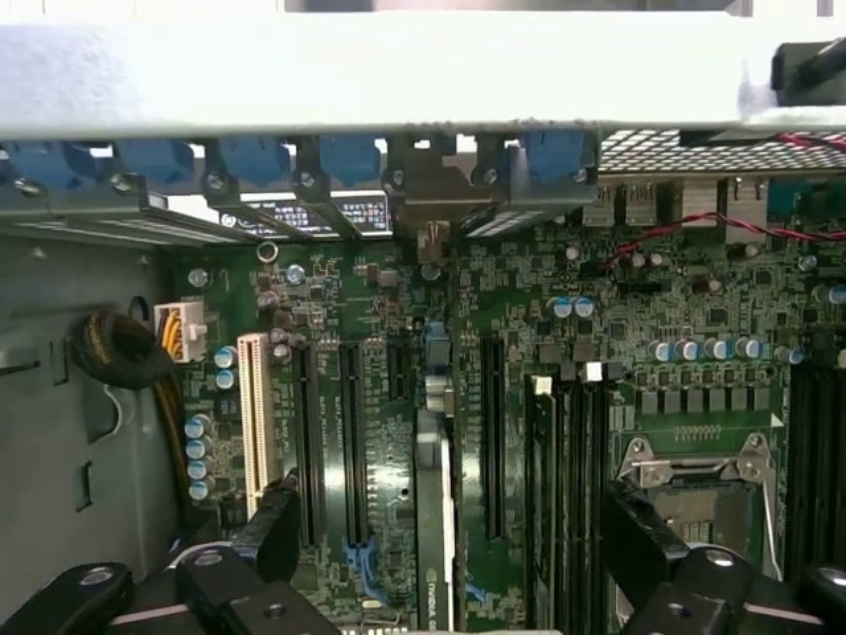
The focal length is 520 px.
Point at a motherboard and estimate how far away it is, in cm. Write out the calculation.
Location: (583, 360)
Endpoints: (186, 452), (793, 405)
Span in the image = √((793 - 186)² + (452 - 405)²) = 609 px
Physical span ≈ 27.3 cm
Depth = focal length × physical span / span in the image = 520 × 27.3 / 609 = 23.3 cm
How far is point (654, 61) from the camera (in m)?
0.08
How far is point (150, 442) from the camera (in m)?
0.21
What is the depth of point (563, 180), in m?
0.12
